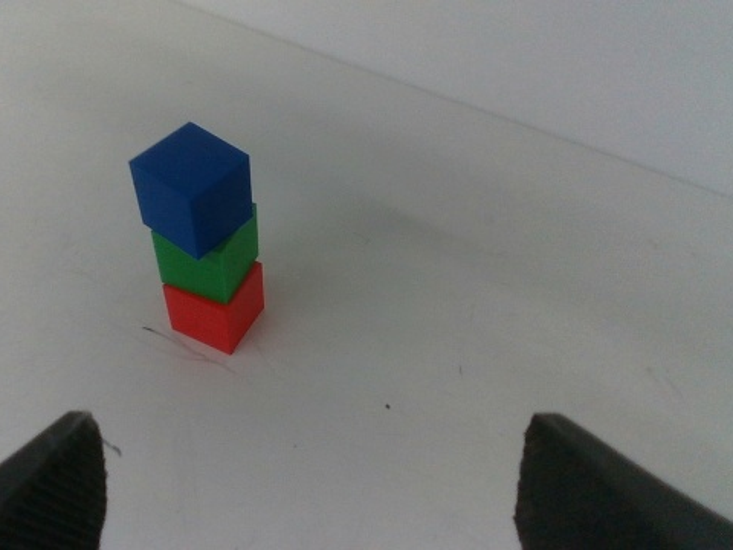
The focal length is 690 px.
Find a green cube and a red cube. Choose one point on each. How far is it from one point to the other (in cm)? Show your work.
Green cube: pixel (208, 275), depth: about 44.2 cm
Red cube: pixel (211, 321), depth: about 47.5 cm
Difference across the image: about 3.2 cm
Depth difference = 47.5 - 44.2 = 3.3 cm
Straight-line distance = sqrt(difference across the image^2 + depth difference^2) = sqrt(3.2^2 + 3.3^2) = 4.6 cm
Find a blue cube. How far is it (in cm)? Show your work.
Pixel: (191, 170)
Edge pixels: (145, 224), (244, 152)
Apparent size = sqrt((244 - 145)^2 + (224 - 152)^2) = 122 px
True size: about 7.5 cm
Distance from the camera = focal length * true size / apparent size = 690 * 7.5 / 122 = 42.4 cm
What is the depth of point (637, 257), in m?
0.56
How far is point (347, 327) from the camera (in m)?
0.51
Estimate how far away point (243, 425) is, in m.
0.46
